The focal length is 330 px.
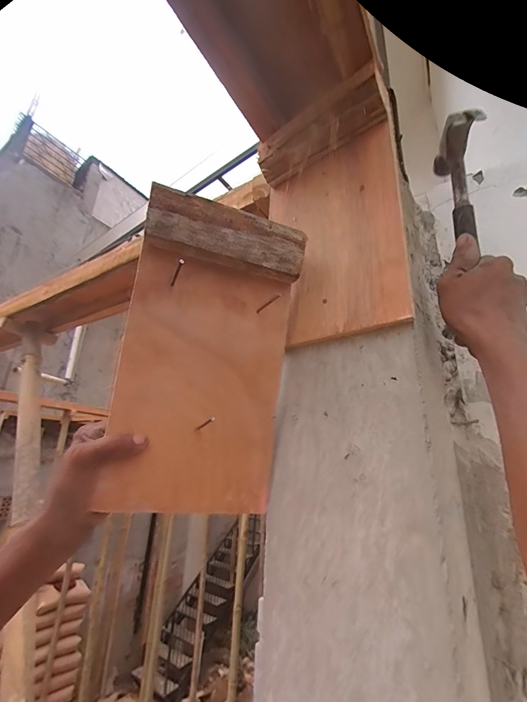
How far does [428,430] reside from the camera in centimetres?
29.6

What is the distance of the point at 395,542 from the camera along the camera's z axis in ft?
0.931

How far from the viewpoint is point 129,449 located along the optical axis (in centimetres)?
31.8

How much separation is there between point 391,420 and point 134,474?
0.849 ft

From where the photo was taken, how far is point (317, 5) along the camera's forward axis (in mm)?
364

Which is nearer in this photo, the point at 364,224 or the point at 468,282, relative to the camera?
the point at 468,282

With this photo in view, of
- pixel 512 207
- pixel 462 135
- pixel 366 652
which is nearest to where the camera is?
pixel 366 652

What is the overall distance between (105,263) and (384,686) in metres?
0.983

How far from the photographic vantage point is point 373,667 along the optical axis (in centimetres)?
26.8

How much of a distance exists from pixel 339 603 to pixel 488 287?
0.317 m

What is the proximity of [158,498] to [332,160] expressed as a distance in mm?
477

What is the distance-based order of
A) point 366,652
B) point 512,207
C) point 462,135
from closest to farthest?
point 366,652 < point 462,135 < point 512,207

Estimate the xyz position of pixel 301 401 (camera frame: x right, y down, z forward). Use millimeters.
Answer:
(44, 59, 385)

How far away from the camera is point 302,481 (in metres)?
0.355

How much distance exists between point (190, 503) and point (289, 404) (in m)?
0.152

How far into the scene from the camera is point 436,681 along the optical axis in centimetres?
24.2

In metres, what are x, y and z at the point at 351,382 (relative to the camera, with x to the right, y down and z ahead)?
(0.094, 0.033, 0.353)

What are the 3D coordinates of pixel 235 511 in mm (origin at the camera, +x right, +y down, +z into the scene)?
(-31, 176, 361)

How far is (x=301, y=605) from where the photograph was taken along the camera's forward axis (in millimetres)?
318

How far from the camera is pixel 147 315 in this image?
347mm

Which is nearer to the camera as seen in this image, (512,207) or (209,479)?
(209,479)

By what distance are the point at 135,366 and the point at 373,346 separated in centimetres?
25.1

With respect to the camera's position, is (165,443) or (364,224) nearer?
(165,443)
